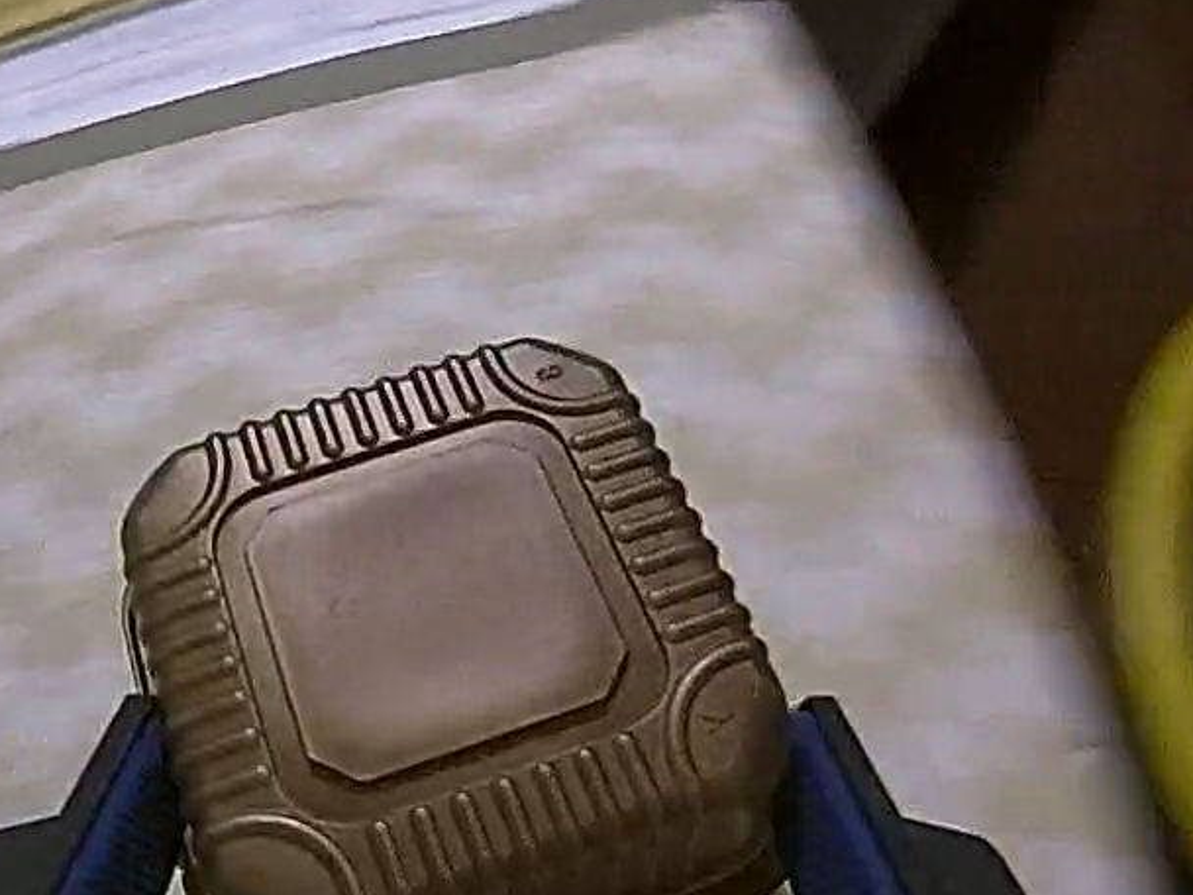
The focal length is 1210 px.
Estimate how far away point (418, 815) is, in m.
0.107
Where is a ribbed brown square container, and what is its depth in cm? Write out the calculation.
Position in the image: (448, 650)
Endpoints: (177, 778), (736, 599)
Size in the image = √((736 − 177)² + (778 − 599)²) = 587 px
Physical size ≈ 5.8 cm
Distance from the camera = focal length × physical size / size in the image = 1210 × 5.8 / 587 = 12.0 cm
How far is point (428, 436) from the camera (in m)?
0.131
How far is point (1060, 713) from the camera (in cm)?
15.4
